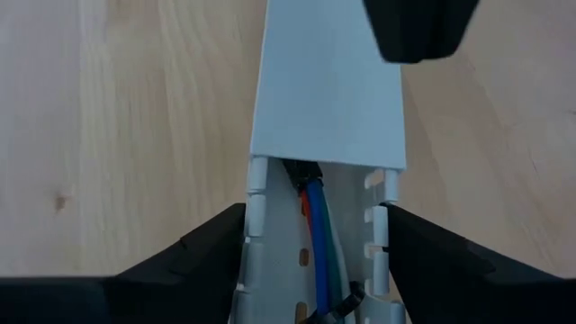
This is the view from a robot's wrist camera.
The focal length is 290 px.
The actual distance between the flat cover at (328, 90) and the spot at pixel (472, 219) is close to 3.8 inches.
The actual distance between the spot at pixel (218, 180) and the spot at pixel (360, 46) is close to 3.3 inches.
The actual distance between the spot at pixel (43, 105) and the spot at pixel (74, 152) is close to 1.2 inches.
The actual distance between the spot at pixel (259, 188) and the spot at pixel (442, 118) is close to 4.5 inches.
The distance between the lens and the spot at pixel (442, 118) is 6.1 inches.
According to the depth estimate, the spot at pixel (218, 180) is 5.4 inches from the camera.
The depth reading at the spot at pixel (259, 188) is 3.8 inches.
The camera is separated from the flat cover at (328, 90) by 4.2 inches.
